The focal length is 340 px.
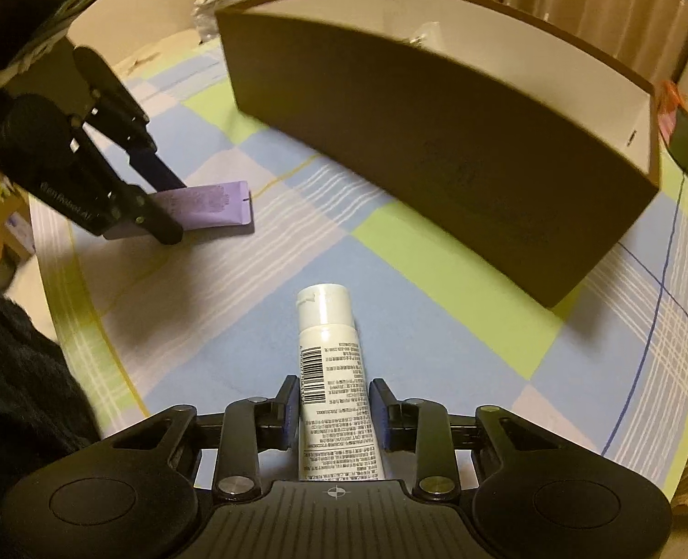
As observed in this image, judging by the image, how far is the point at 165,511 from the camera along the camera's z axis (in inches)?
1.66

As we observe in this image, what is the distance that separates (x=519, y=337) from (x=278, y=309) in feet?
0.478

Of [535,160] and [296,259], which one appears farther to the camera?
[296,259]

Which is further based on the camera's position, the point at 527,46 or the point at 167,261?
the point at 527,46

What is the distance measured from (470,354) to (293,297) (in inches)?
4.26

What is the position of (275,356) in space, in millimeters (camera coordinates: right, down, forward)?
(-38, 42, 183)

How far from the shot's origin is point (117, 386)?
17.1cm

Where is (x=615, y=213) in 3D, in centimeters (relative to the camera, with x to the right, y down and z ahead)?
(12.6, -3.4, 12.1)

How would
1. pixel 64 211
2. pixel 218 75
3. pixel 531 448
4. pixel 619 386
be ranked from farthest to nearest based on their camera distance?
pixel 218 75, pixel 619 386, pixel 64 211, pixel 531 448

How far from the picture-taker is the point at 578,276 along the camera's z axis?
0.162 metres

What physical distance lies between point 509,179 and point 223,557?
188 mm

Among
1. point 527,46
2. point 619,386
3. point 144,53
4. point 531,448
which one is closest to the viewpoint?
point 531,448

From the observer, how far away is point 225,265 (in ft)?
0.705

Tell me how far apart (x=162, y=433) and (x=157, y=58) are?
164.7 cm

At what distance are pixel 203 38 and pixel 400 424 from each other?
1.402 meters

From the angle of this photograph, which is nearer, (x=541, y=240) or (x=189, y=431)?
(x=189, y=431)

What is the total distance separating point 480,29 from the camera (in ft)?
0.948

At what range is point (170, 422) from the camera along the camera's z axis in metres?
0.075

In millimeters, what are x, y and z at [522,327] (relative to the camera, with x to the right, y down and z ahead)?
(110, 28, 190)

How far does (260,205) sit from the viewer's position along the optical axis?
241 mm

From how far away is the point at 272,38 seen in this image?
203 millimetres

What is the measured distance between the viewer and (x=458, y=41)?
1.053ft

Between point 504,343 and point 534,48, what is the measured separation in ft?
1.034
